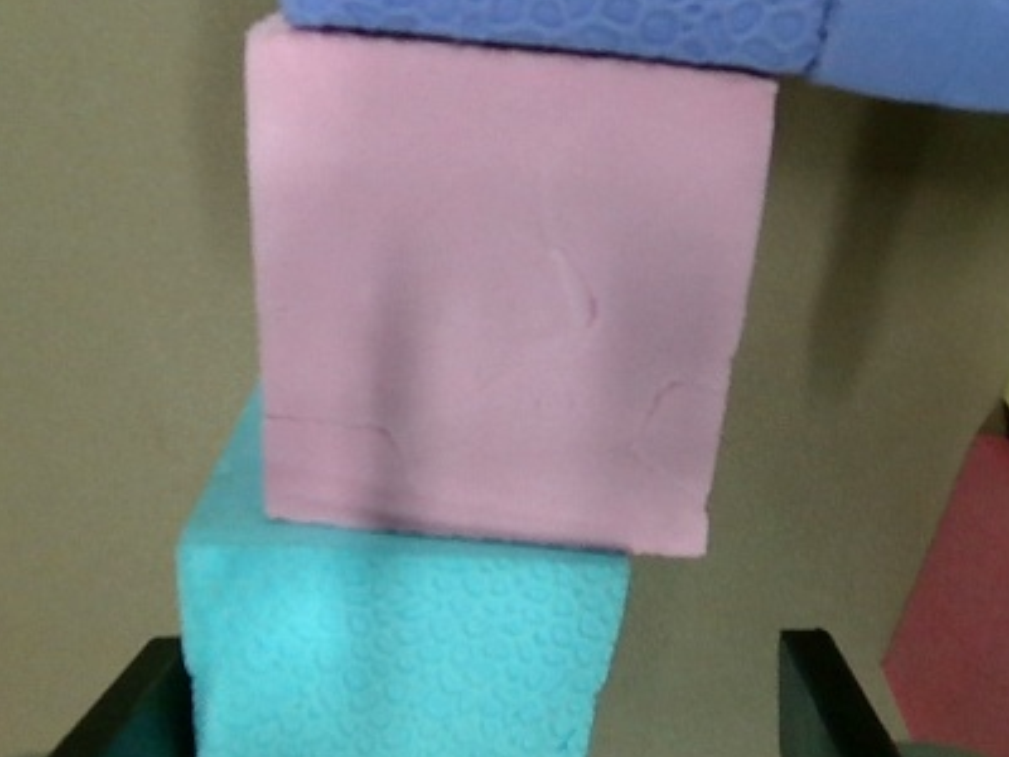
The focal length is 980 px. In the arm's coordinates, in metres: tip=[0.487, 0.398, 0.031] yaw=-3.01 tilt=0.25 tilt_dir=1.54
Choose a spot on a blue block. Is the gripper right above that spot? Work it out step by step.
Blue block: pixel (397, 690)
Spot straight below the gripper: (493, 647)
Error right in the image ≈ -0.010 m
Error up in the image ≈ 0.017 m, after correcting for the viewing angle (in raw pixels, the point is below the landing spot)
Image right, in the arm's axes = (cos(yaw), sin(yaw)) = (cos(-3.01), sin(-3.01)) = (-0.991, -0.131)
Image up, in the arm's axes = (-sin(yaw), cos(yaw)) = (0.131, -0.991)
Move = error right × image right + error up × image up = -0.010 × (-0.991, -0.131) + 0.017 × (0.131, -0.991) = (0.012, -0.016) m
New position = tip + move = (0.487, 0.398) + (0.012, -0.016) = (0.499, 0.382) m
Length of the move = √(0.012² + (-0.016)²) = 0.02000 m
Lined up (within 0.02 m)? 0.02000 ≥ 0.02, so no
